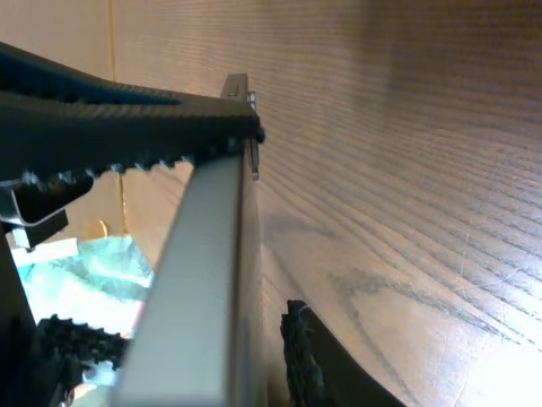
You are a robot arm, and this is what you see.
Q: What's the length of the vector from the spot at (1, 252) to the spot at (93, 60)?
A. 1131mm
B. 619mm
A: B. 619mm
Q: For this image, is the spot at (290, 250) less than 630mm away from the camera?
A. Yes
B. No
A: A. Yes
Q: What is the depth value of the spot at (1, 252)?
A. 183mm
B. 104mm
A: B. 104mm
Q: How far off is the spot at (312, 181) from whoever took this picture?
A. 252mm
B. 148mm
A: A. 252mm
Q: Can you estimate how far the spot at (434, 366) is from the spot at (312, 181)?
A. 258mm
B. 62mm
C. 127mm
A: C. 127mm
Q: Roughly how far is the spot at (370, 369) from the spot at (374, 31) in the actual scene?
A. 197mm
B. 322mm
C. 526mm
D. 120mm
A: A. 197mm
Q: Depth check: which is nearer the camera, the spot at (370, 369) or the spot at (434, 366)?
A. the spot at (370, 369)
B. the spot at (434, 366)
A: B. the spot at (434, 366)
Q: How far from the camera would you say the spot at (374, 31) is?
A. 93mm
B. 194mm
A: B. 194mm
